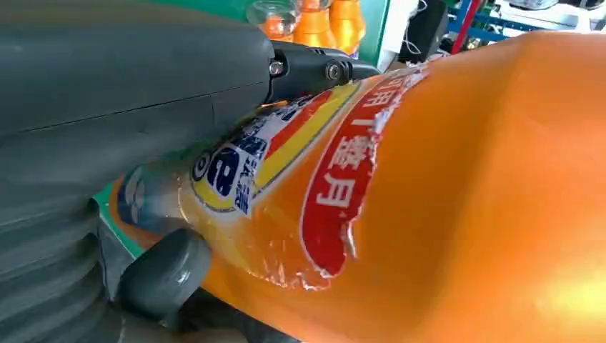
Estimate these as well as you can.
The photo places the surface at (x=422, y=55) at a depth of 100.3 cm.
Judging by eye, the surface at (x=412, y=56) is 99.6 cm from the camera.
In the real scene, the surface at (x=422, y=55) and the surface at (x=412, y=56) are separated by 3.7 cm, point to point.
